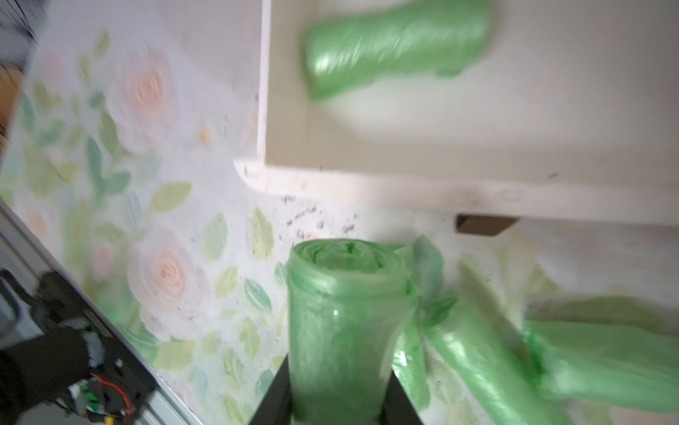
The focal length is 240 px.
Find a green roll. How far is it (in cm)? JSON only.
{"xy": [396, 44], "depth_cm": 13.8}
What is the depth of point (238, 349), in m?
0.230
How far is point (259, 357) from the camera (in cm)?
22.5
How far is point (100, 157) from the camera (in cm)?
25.8
